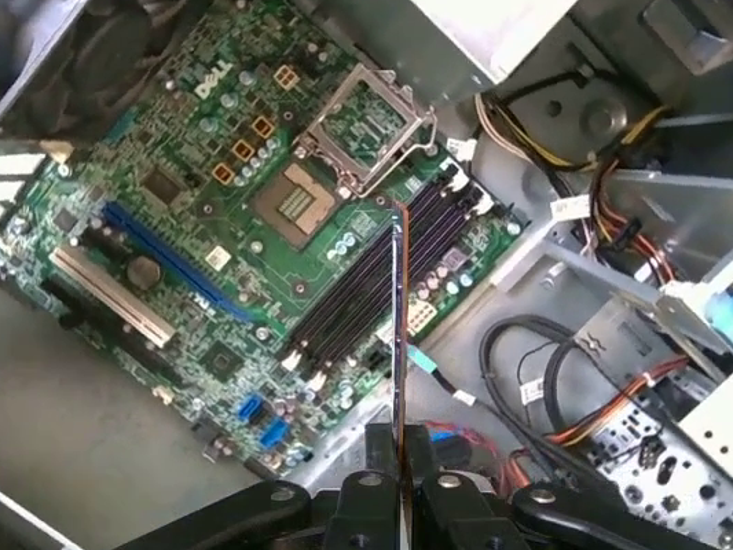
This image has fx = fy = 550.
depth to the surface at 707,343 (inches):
8.8
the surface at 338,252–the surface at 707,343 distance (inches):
7.8
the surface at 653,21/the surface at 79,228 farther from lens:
surface at 79,228
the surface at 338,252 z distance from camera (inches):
13.2
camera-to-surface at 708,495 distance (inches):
11.6
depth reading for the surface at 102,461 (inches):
11.4
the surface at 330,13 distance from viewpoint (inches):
12.1
